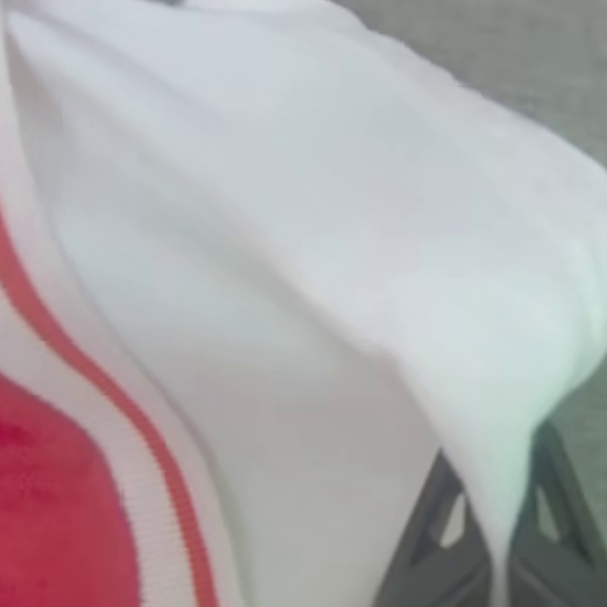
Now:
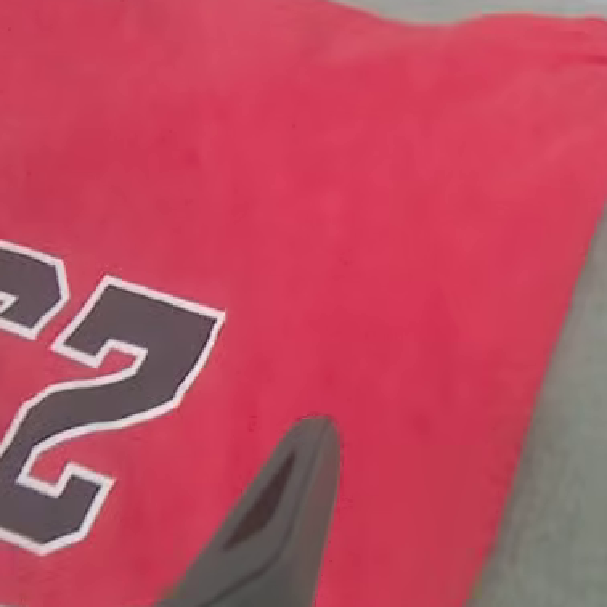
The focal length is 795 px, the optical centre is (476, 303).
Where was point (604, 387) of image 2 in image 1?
out of view
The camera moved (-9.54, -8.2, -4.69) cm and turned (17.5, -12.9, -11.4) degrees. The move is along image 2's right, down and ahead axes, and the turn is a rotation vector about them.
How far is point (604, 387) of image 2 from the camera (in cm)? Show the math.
Match in image 1: out of view, so can't triangulate
Depth by eye ≈ 24.0 cm
